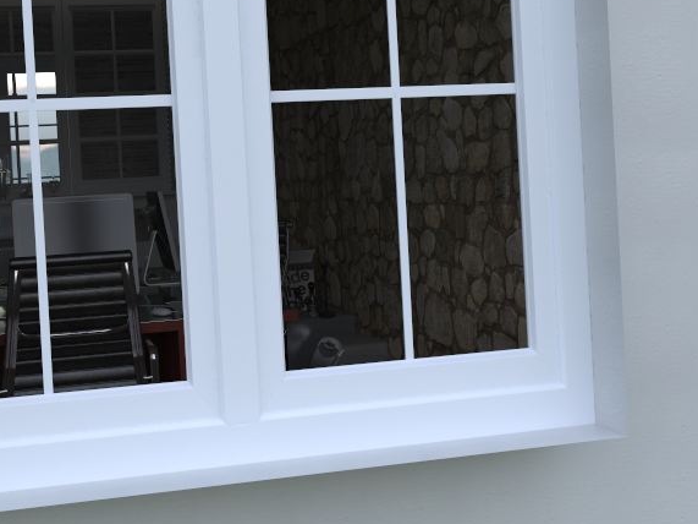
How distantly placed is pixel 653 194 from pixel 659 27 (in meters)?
0.38

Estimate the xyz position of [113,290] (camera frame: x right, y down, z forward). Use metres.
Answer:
(-0.83, 0.10, 3.75)

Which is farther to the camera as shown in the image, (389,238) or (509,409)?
(389,238)

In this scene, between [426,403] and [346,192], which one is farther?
[346,192]

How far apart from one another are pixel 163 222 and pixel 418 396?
131 inches

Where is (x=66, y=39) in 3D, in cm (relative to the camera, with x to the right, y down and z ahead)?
(-206, -161, 769)

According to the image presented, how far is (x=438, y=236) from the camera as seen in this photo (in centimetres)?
494

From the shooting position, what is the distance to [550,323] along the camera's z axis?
2.34 m

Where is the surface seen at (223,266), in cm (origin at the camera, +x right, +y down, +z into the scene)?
(-25, 1, 211)

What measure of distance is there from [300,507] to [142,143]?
5957 millimetres

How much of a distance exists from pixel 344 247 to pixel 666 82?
3869mm

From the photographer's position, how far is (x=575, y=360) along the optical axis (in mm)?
2347

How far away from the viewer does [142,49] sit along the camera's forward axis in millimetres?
7894

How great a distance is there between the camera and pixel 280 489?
231 centimetres

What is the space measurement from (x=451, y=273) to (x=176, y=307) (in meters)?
1.21

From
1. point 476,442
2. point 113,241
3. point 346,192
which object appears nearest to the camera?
point 476,442

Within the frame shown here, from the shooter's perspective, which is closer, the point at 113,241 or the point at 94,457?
the point at 94,457

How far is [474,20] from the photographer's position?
4.37 meters

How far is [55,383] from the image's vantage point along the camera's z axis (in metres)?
3.79

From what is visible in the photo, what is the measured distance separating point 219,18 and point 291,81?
5.12 metres

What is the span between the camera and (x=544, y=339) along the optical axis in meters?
2.34

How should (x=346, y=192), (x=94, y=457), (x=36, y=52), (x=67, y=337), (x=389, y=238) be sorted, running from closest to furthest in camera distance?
1. (x=94, y=457)
2. (x=67, y=337)
3. (x=389, y=238)
4. (x=346, y=192)
5. (x=36, y=52)

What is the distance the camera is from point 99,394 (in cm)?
207
